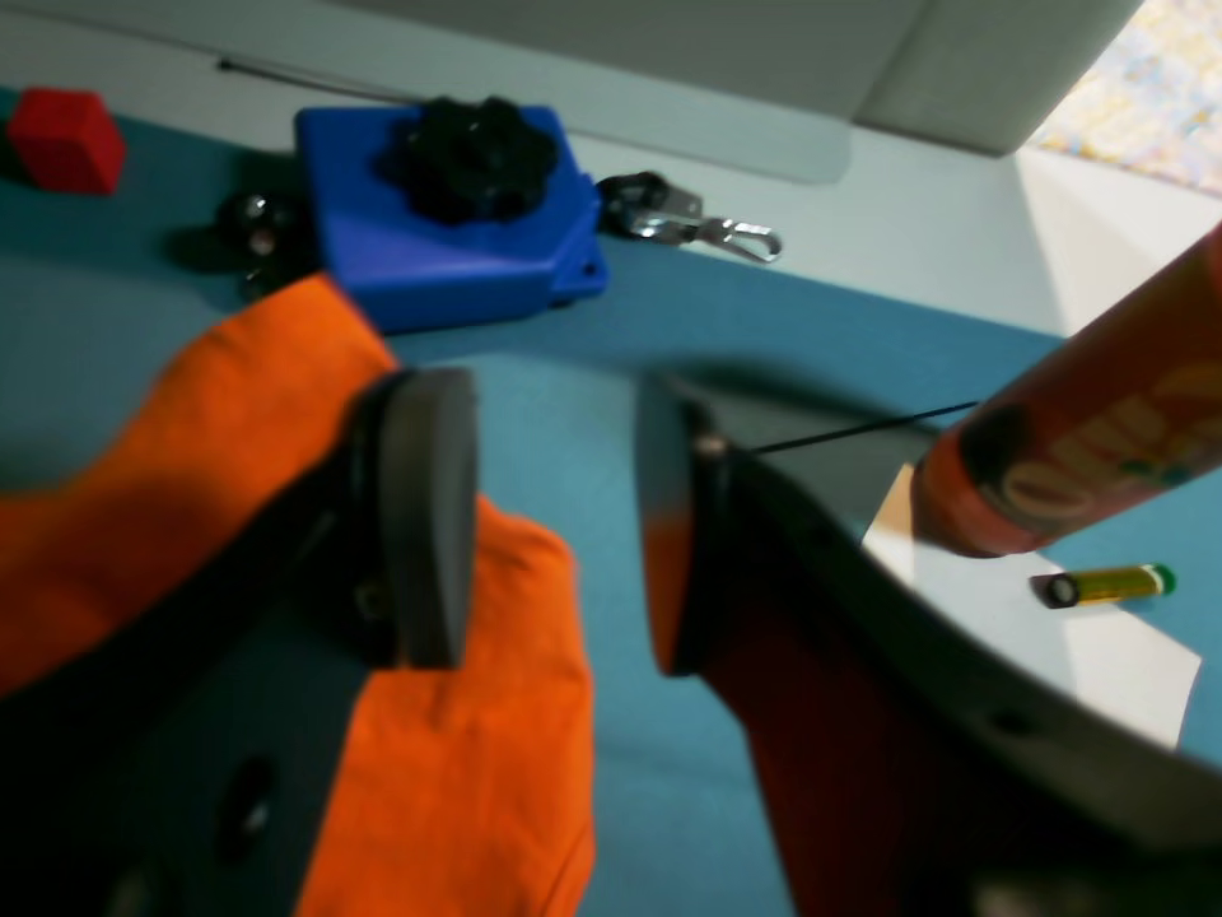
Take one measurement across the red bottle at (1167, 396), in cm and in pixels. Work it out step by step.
True size ≈ 5.9 cm
Endpoints: (1115, 306), (1210, 470)
Apparent size = √((1210 − 1115)² + (470 − 306)²) = 190 px
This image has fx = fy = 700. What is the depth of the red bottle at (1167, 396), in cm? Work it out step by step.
Depth = focal length × true size ÷ apparent size = 700 × 5.9 ÷ 190 = 21.7 cm
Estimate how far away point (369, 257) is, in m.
0.277
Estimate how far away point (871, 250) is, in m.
0.383
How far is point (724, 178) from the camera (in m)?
0.392
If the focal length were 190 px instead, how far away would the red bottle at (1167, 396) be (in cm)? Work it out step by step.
Depth = focal length × true size ÷ apparent size = 190 × 5.9 ÷ 190 = 5.9 cm
